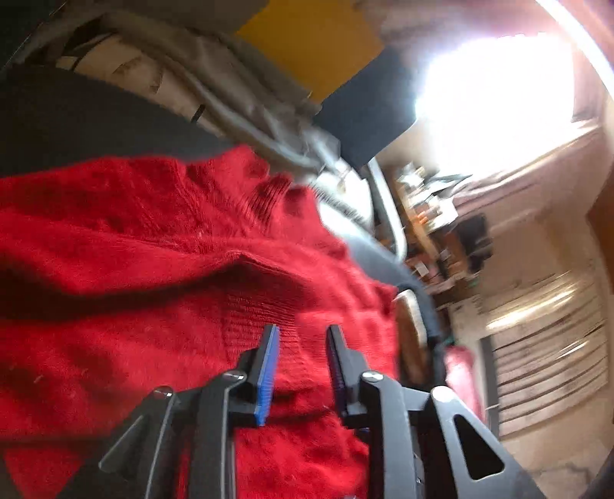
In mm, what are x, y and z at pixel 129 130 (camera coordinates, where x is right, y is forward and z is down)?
(-171, 159, -136)

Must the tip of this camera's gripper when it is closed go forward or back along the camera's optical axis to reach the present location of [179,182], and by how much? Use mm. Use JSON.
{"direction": "forward", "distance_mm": 35}

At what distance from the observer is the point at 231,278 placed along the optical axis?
0.542 ft

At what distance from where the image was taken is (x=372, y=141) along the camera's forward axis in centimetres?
84.8

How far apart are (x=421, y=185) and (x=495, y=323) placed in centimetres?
216.1

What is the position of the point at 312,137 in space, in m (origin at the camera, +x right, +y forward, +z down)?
(0.032, 0.624, -0.381)

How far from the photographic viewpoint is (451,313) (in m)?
2.466

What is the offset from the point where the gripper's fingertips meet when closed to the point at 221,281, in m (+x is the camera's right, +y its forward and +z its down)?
(-0.057, 0.030, -0.024)

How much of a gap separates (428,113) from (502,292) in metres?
2.447

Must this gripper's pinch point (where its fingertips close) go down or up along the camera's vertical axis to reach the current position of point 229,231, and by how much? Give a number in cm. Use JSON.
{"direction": "up", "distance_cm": 6.5}

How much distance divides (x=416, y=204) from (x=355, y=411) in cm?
142.0

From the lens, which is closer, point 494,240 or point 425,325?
point 425,325

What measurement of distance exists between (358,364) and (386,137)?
1.022 m

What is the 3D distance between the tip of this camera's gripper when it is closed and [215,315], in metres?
0.064

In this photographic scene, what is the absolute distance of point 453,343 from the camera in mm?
2312

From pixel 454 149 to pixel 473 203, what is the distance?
0.502 meters

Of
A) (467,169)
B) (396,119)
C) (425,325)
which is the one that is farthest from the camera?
(467,169)

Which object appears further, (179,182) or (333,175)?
(333,175)

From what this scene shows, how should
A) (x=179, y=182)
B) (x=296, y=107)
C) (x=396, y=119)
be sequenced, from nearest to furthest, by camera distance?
(x=179, y=182), (x=296, y=107), (x=396, y=119)

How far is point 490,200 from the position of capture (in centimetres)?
138.0

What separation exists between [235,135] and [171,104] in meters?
0.171

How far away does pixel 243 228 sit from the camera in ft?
0.678

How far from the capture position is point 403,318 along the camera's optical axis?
418mm

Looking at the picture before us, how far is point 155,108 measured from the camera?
0.190 metres

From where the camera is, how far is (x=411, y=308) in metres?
0.419

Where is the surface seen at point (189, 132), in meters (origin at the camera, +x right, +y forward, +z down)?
(-0.129, 0.219, -0.154)
